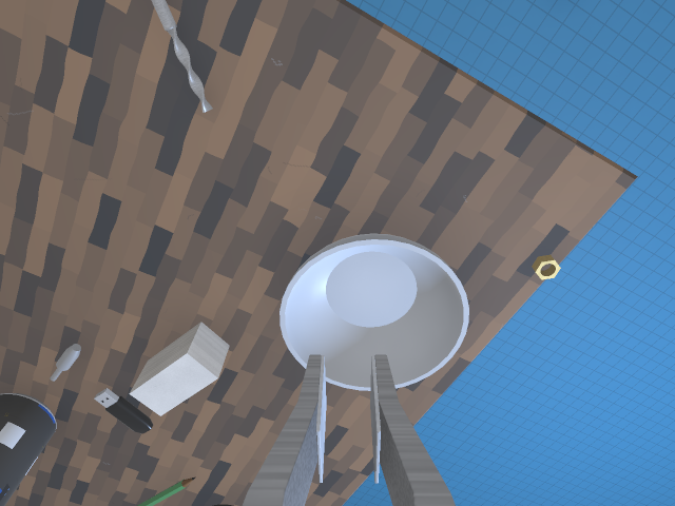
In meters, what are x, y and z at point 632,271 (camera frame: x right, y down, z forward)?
(0.712, 0.045, 1.094)

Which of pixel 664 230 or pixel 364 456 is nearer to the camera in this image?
pixel 364 456

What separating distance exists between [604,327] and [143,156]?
1252mm

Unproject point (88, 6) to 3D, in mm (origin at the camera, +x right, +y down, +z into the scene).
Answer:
(-118, -117, 215)

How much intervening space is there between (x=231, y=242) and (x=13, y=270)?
0.471 ft

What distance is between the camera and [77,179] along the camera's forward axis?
10.13 inches

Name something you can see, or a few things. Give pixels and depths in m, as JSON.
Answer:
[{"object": "block", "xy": [180, 369], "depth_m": 0.285}, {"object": "bowl", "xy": [374, 310], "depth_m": 0.293}, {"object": "nut", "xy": [547, 272], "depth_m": 0.277}, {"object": "pencil", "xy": [167, 492], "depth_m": 0.389}, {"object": "USB stick", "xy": [124, 411], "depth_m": 0.338}, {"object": "plug", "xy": [66, 359], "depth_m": 0.312}]

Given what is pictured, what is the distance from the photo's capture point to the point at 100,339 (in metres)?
0.315

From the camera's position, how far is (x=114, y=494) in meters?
0.402

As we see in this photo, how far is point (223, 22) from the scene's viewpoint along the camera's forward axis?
8.53 inches

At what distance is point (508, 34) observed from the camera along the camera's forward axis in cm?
84.9

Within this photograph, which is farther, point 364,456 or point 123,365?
point 364,456

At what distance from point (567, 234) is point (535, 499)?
1620mm

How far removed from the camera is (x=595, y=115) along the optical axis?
91.8cm

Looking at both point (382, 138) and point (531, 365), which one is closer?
point (382, 138)

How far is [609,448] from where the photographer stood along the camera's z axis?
1407 millimetres

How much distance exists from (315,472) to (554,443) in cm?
129.4

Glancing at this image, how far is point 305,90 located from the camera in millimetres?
231
